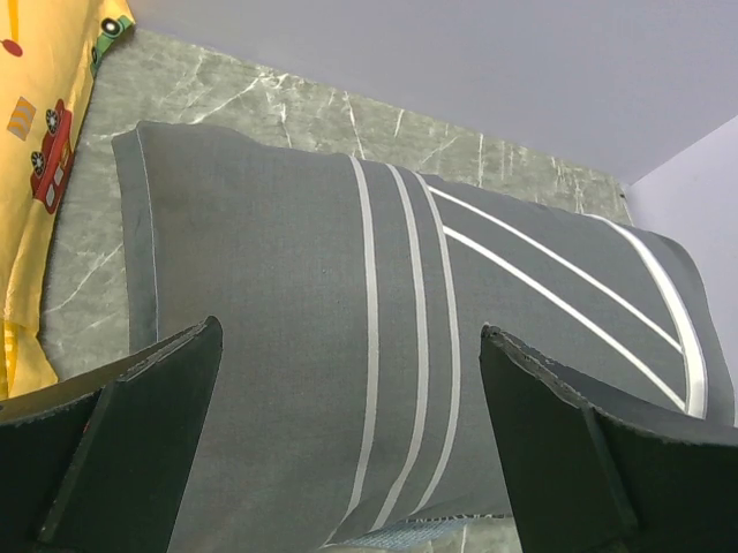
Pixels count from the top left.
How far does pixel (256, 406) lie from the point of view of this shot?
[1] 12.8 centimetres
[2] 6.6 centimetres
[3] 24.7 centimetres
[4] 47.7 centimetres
3
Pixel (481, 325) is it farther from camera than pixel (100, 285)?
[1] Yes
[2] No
2
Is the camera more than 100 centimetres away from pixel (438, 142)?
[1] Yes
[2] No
2
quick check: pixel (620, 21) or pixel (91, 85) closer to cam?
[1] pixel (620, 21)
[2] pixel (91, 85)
2
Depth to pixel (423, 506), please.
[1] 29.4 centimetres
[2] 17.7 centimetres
1
